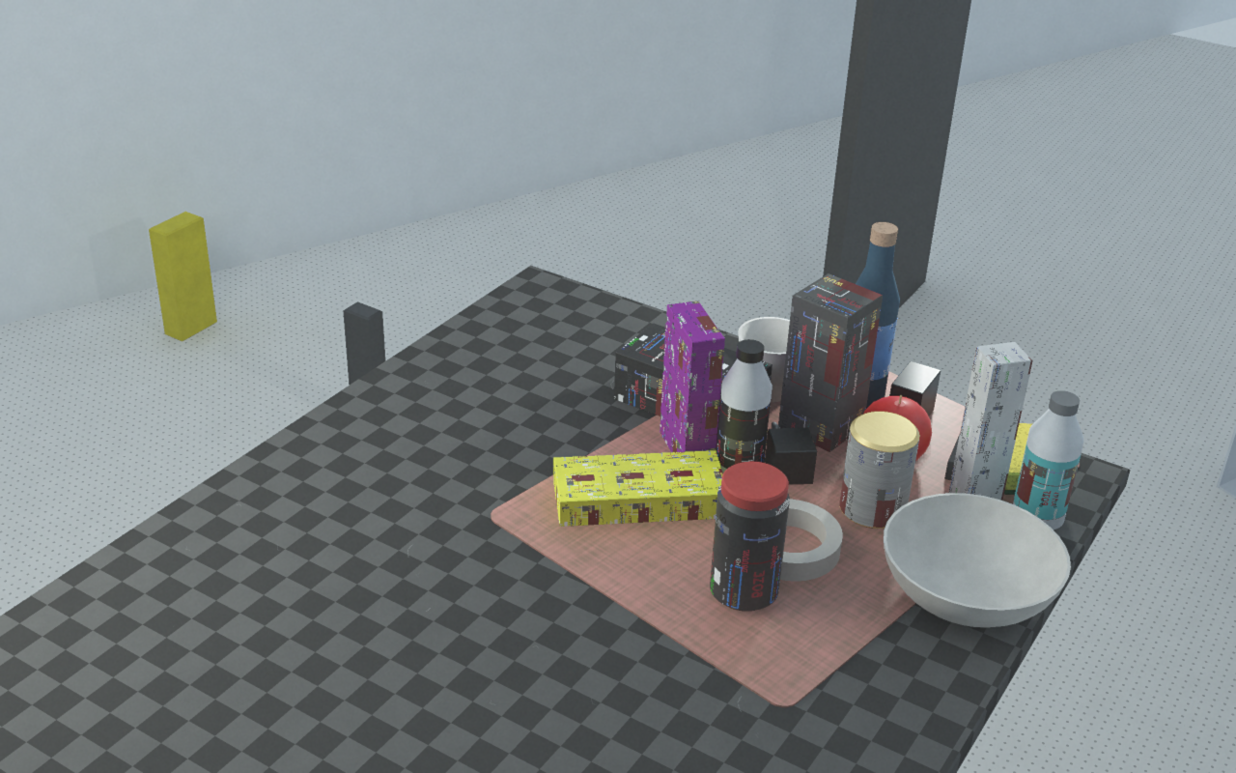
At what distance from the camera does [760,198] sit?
14.119 ft

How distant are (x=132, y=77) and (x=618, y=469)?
230.6cm

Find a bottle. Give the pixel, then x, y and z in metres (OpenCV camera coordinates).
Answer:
(1051, 461), at (0.461, 0.080, 1.572)

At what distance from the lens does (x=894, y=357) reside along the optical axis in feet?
11.73

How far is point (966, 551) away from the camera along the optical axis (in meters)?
1.57

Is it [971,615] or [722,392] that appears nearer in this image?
[971,615]

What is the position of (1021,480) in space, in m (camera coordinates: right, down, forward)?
(0.441, 0.103, 1.615)

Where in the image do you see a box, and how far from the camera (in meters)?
(636, 488), 1.604 meters

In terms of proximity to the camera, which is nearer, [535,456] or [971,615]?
[971,615]

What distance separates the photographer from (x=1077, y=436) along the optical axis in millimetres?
1566

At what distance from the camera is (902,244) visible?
11.911 feet

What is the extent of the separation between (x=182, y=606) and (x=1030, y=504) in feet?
2.96

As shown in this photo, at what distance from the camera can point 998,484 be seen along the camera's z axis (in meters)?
1.63

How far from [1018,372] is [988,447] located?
95 mm

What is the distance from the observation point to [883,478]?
61.92 inches

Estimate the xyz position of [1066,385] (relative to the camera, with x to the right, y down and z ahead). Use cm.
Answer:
(106.3, -0.3, 349.7)

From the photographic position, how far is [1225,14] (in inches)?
227.99

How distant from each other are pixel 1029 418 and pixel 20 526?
2.18m

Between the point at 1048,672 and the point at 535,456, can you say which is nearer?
the point at 535,456
